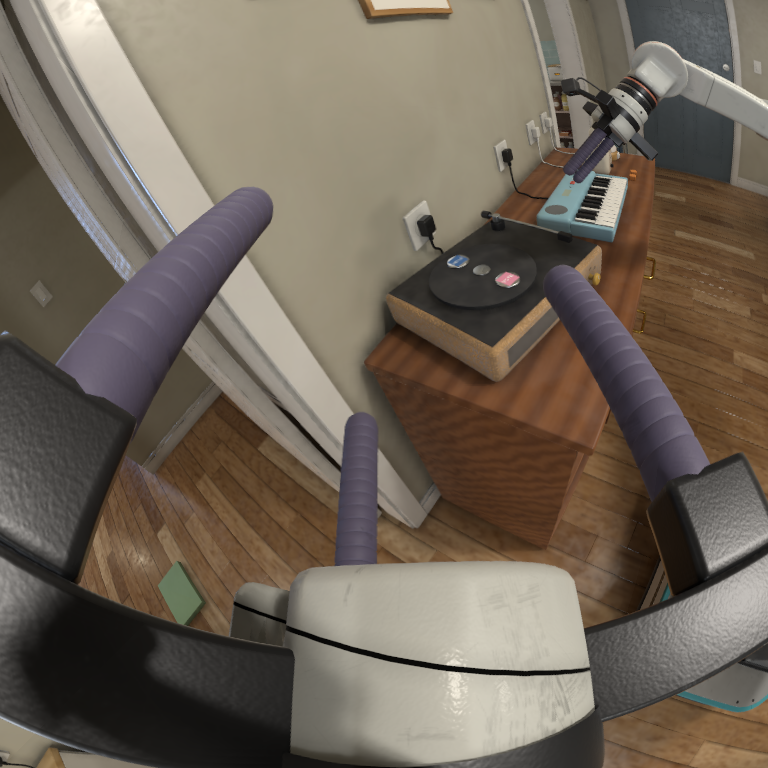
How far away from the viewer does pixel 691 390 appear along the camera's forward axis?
3.418 ft

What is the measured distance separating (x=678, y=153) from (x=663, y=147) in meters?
0.157

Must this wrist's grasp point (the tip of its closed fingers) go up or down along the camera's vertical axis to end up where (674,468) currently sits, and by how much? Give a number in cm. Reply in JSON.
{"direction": "down", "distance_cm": 4.7}

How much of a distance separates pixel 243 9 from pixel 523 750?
0.660m

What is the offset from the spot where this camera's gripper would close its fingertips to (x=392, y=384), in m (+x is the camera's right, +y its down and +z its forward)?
(0.012, 0.030, 0.548)

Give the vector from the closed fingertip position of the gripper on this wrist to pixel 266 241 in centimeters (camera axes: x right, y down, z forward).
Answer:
(-17.5, -17.8, 32.9)

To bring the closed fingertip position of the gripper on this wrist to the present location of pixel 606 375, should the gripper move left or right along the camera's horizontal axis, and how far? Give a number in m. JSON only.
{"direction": "right", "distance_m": 0.056}

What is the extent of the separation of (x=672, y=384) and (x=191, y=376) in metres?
2.430

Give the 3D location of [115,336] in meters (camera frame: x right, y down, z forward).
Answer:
(-0.039, -0.007, 0.041)

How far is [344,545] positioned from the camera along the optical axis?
127 mm

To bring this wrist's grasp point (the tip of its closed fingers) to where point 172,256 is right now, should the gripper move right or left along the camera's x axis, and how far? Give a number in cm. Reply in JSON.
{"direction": "left", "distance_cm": 4.5}

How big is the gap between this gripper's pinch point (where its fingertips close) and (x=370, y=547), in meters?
0.094

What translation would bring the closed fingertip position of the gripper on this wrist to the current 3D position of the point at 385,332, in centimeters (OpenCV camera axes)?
(-0.1, -7.8, 59.3)

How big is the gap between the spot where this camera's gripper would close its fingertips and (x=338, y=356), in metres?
0.521

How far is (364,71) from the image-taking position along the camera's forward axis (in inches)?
18.10

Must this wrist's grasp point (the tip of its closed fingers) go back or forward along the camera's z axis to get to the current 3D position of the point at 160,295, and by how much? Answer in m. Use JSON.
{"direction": "back", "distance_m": 0.087}

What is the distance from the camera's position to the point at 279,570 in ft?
3.944

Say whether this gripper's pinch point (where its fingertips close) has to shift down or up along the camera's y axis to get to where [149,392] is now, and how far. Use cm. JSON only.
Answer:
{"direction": "down", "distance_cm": 3.1}

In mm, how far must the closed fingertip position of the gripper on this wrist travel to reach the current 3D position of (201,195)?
381

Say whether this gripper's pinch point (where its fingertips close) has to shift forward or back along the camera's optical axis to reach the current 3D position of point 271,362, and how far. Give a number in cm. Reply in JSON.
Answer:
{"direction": "forward", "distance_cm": 40.0}
